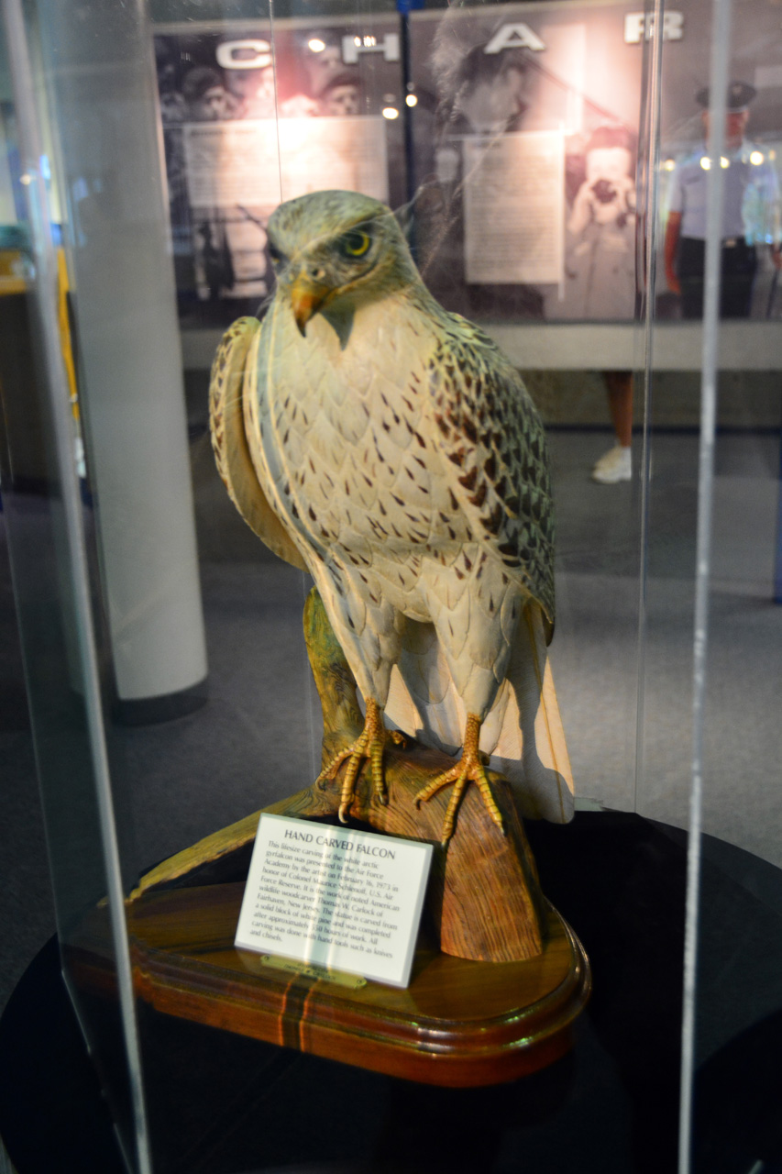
What's the wooden display base at pixel [460, 951]'s width?
[A] 37.3 centimetres
[B] 26.5 centimetres
A
Can you estimate how wide the information placard at pixel [334, 898] actually is?
[A] 13.2 centimetres
[B] 50.7 centimetres
[C] 25.8 centimetres
A
Measure longest side of the hand carved falcon.
[A] 47.4 centimetres
[B] 32.8 centimetres
A
Judging from the image, how far is the wooden display base at pixel [460, 951] from the hand carved falcon at pixel [398, 497]?
[A] 35.1 centimetres
[B] 76.6 centimetres
A
